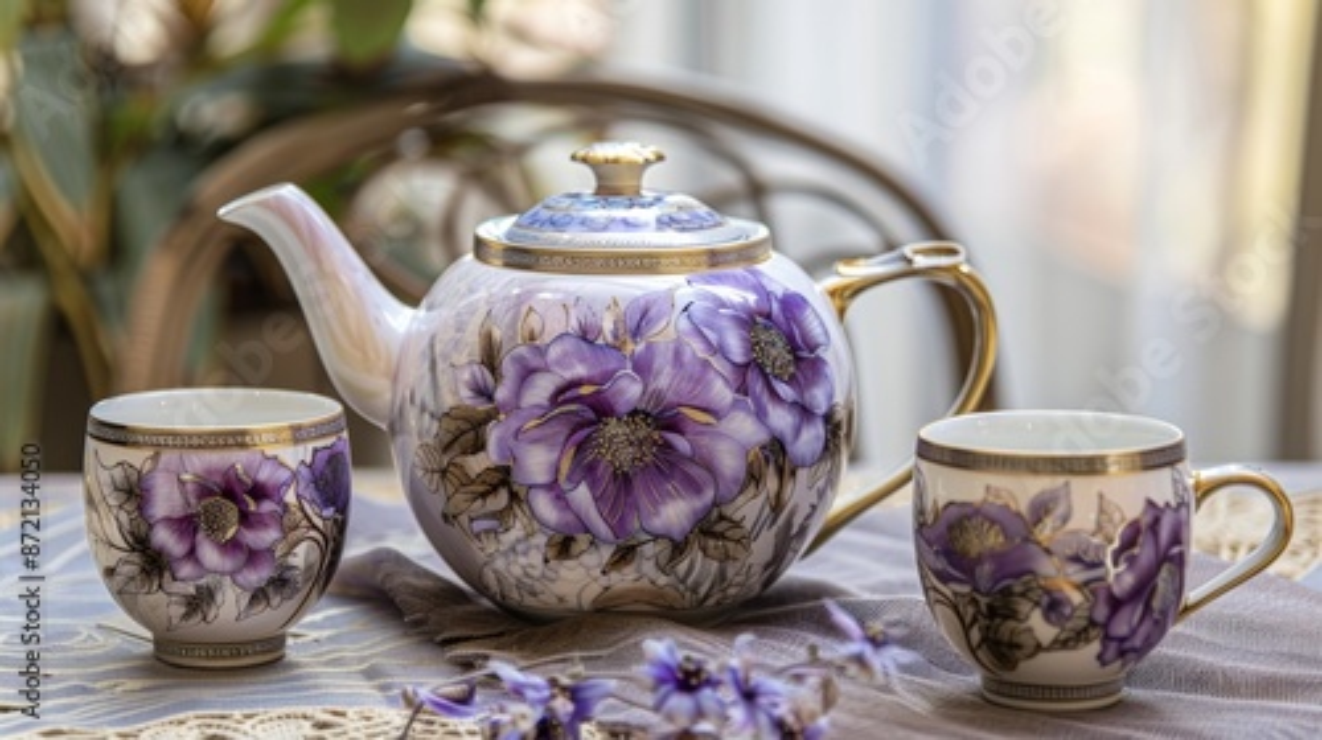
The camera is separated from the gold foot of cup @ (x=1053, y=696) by 93.9 centimeters.
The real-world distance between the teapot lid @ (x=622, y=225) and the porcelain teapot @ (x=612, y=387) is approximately 6.7 centimeters.
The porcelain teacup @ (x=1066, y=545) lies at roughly 91.6 centimeters from the camera.
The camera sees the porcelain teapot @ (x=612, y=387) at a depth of 97.8 centimeters.
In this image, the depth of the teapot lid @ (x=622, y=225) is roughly 102.3 centimeters.
